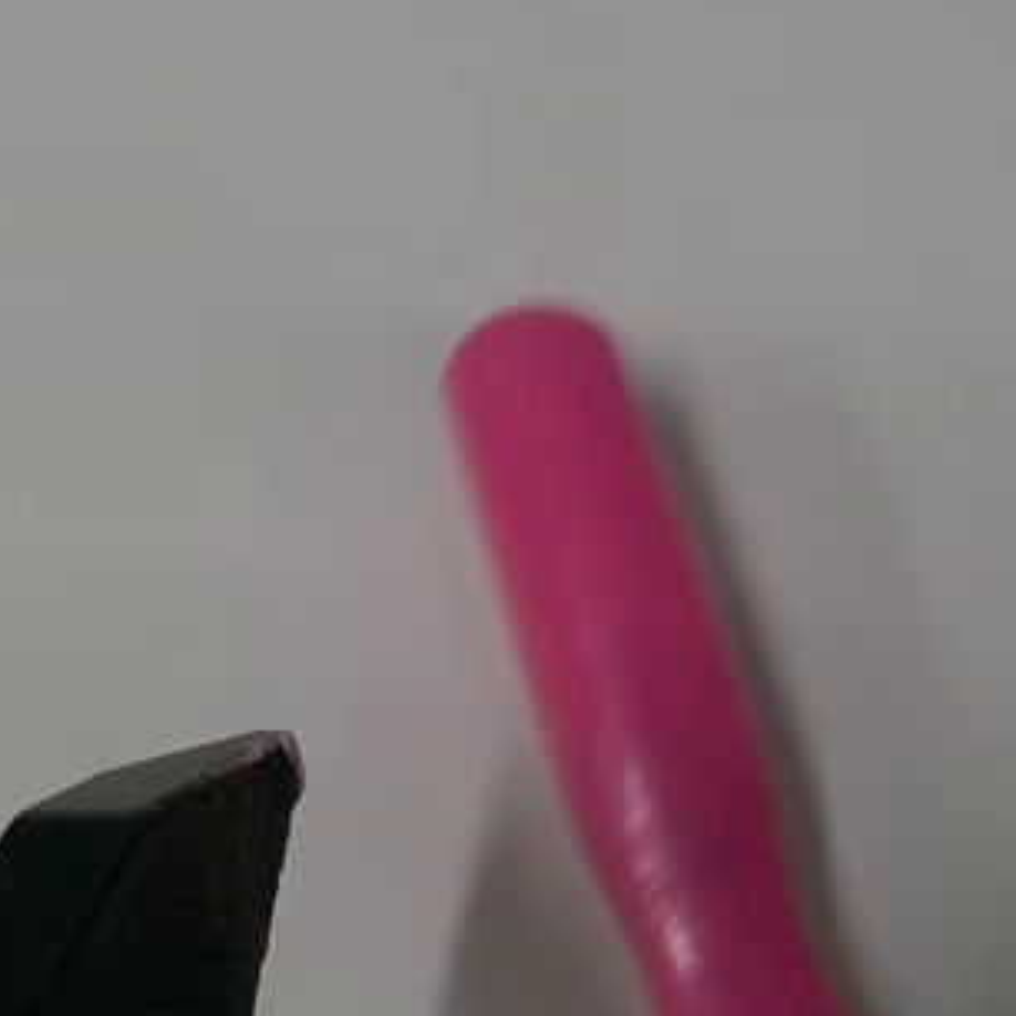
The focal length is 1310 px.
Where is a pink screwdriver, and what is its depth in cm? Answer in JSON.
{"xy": [649, 718], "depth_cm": 11.8}
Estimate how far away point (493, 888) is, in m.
0.123
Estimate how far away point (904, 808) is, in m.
0.124
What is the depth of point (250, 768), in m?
0.090
